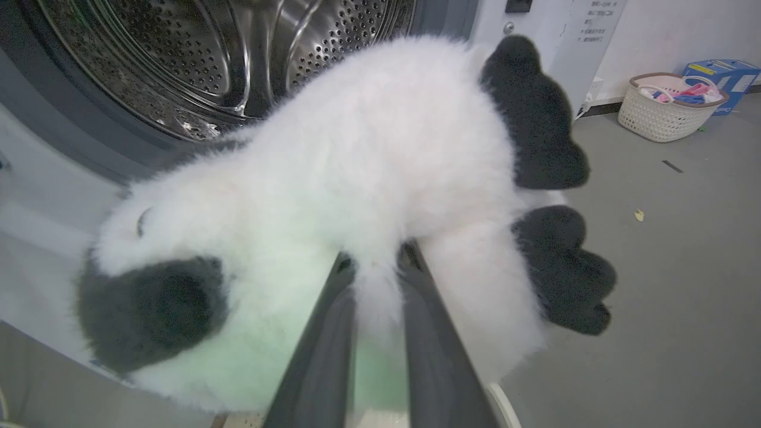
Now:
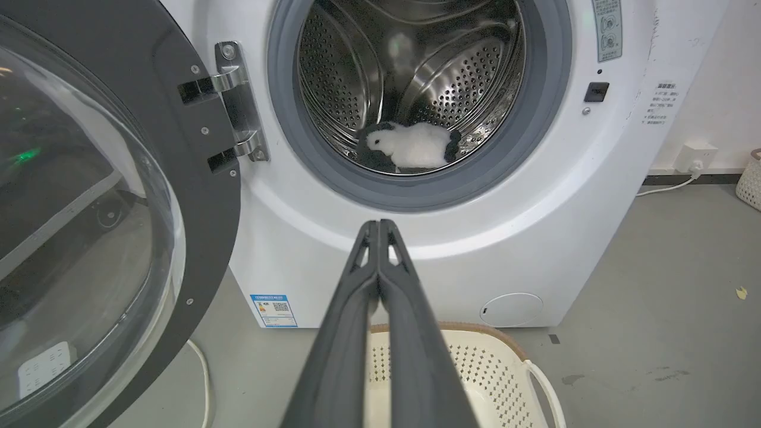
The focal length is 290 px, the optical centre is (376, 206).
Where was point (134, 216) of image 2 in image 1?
out of view
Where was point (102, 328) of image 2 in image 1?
out of view
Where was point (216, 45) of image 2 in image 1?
out of view
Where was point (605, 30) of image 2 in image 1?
out of view
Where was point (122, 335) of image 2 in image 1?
out of view
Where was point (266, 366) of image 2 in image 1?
out of view
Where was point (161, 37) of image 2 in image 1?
out of view
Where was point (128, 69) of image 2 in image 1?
out of view
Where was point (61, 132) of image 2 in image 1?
out of view
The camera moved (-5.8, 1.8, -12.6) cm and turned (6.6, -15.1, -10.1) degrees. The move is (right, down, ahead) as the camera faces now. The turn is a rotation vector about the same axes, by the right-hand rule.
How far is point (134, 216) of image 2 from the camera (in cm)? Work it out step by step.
In image 1: out of view, so can't triangulate
Depth ~ 26.7 cm
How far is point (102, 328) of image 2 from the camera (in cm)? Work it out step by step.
In image 1: out of view, so can't triangulate
Depth ~ 27.4 cm
